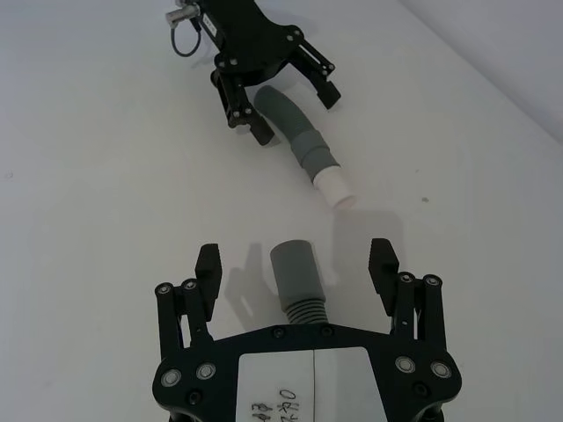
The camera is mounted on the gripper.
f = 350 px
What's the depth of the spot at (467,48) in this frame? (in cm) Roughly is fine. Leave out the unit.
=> 34
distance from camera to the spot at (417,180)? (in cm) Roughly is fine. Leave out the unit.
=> 26
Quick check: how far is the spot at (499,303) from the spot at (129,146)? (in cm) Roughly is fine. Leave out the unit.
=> 30
